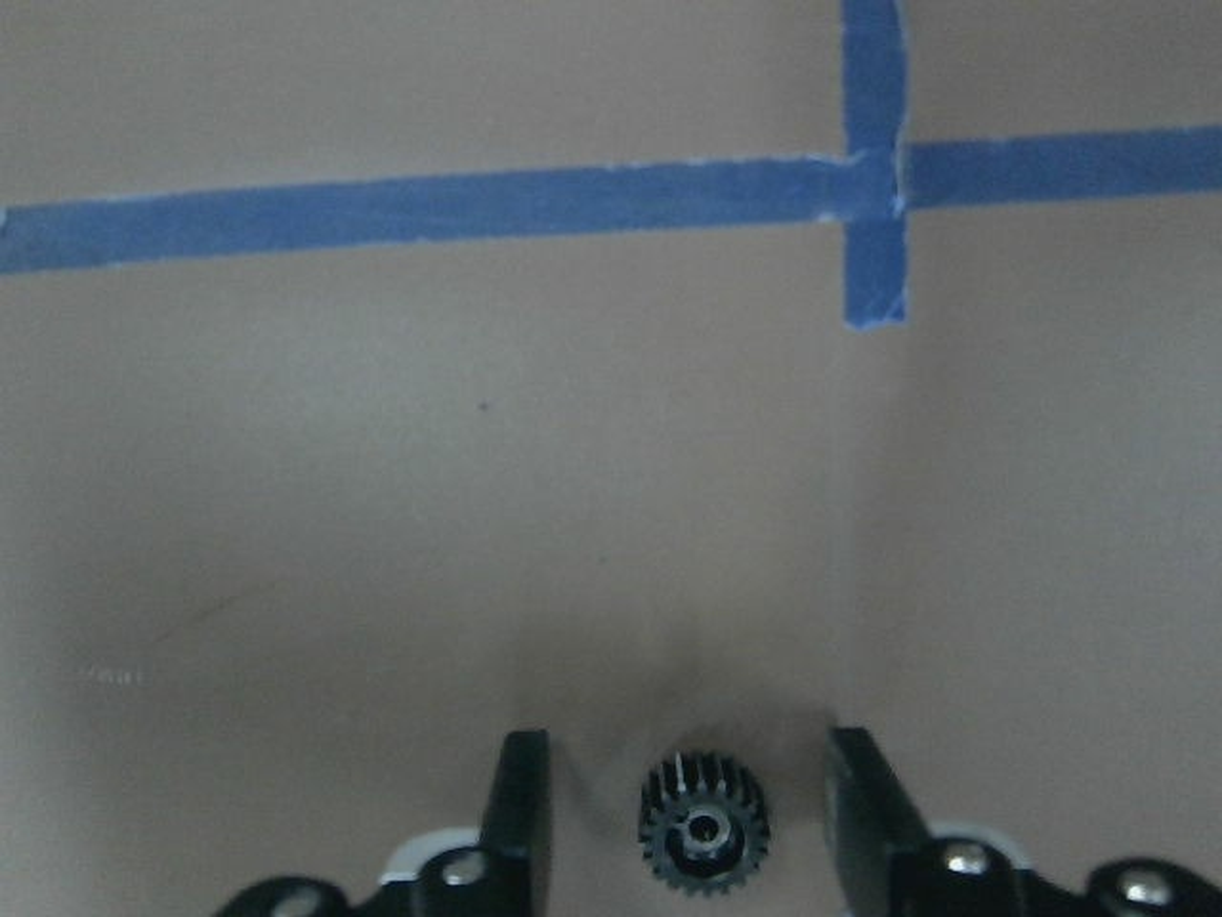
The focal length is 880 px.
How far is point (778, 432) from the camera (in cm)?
14.4
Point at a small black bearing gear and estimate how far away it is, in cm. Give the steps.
Pixel: (701, 830)
Edges: (638, 824), (766, 824)
Size in the image = 766 - 638 = 128 px
True size: about 2.2 cm
Distance = focal length * true size / size in the image = 880 * 2.2 / 128 = 15.1 cm
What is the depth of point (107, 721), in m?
0.153
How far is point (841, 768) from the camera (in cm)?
14.4
